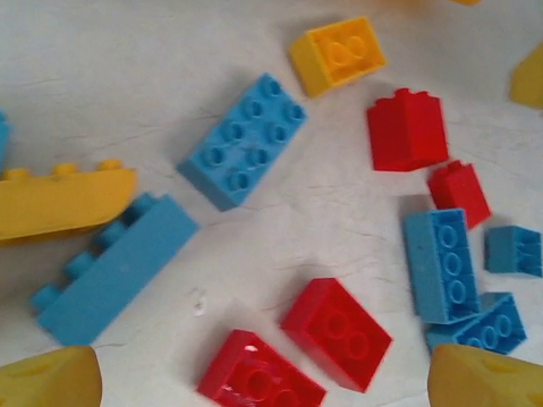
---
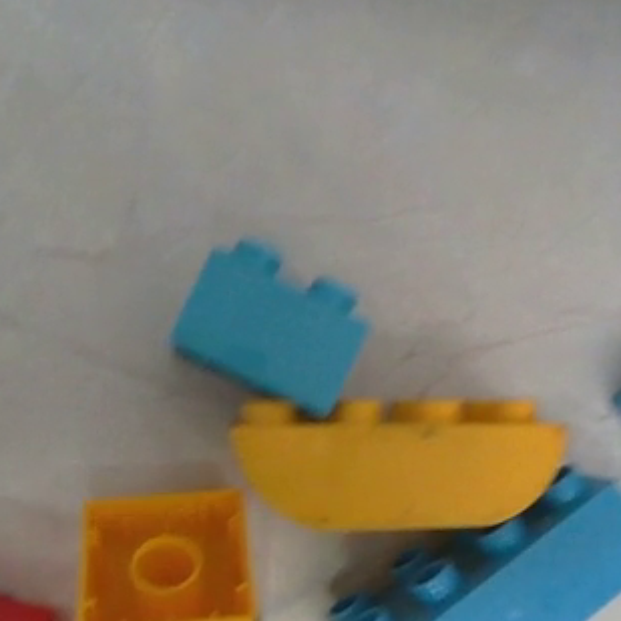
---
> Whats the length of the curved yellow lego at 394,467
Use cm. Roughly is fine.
6
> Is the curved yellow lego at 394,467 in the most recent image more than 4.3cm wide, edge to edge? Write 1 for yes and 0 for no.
0
